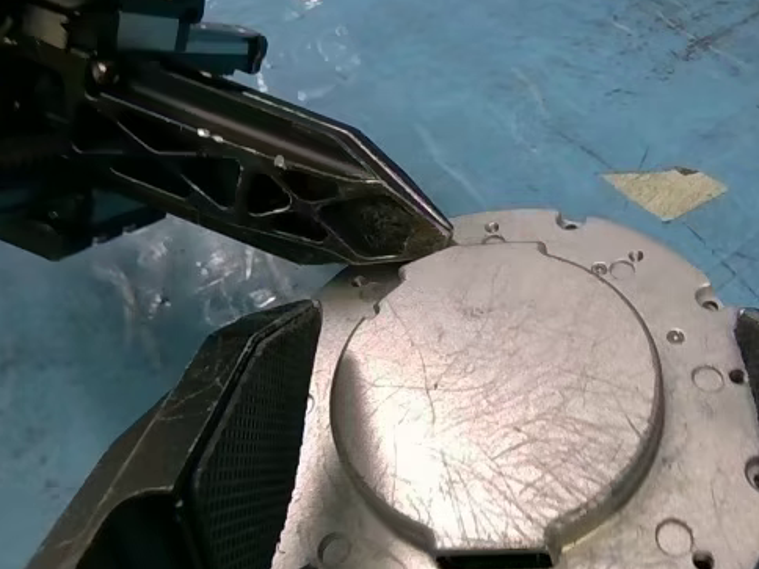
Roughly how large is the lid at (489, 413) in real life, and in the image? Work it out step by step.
Real span ≈ 5.3 cm
Edge pixels: (401, 537), (589, 274)
Span in pixels = √((589 − 401)² + (537 − 274)²) = 323 px
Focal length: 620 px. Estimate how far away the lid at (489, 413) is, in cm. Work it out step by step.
Distance = focal length × real span / span in pixels = 620 × 5.3 / 323 = 10.2 cm
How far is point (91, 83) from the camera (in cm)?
11.3
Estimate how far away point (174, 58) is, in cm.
13.0
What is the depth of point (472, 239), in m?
0.136
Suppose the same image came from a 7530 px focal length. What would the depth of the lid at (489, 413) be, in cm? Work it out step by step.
Distance = focal length × real span / span in pixels = 7530 × 5.3 / 323 = 123.6 cm
